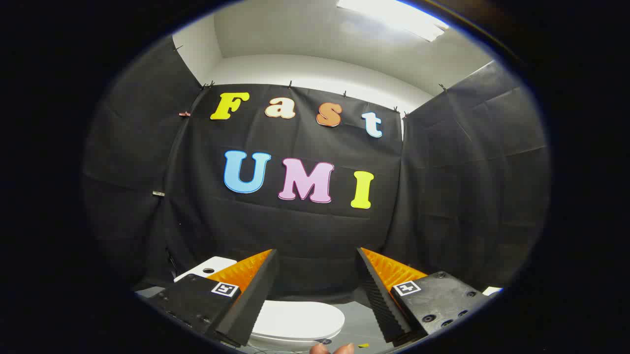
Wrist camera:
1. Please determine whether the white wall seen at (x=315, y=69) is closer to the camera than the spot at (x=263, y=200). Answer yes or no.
no
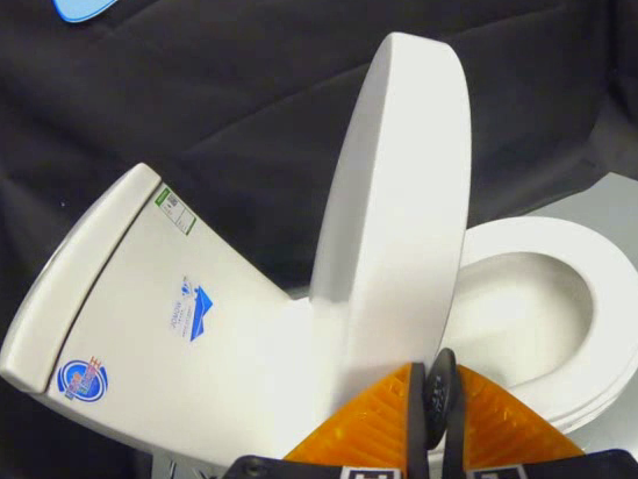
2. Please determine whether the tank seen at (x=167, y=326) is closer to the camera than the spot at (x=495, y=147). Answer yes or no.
yes
